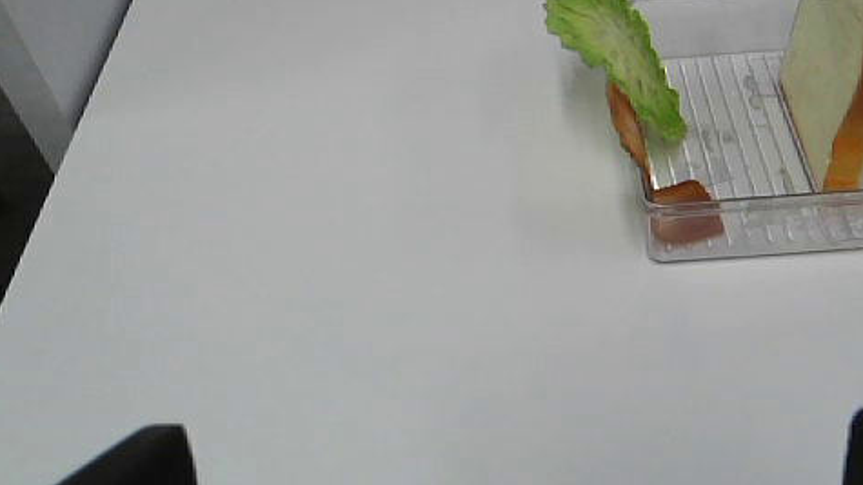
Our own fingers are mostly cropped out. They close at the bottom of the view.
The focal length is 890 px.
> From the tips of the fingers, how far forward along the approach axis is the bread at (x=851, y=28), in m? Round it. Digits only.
0.35
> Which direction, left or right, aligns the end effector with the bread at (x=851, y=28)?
right
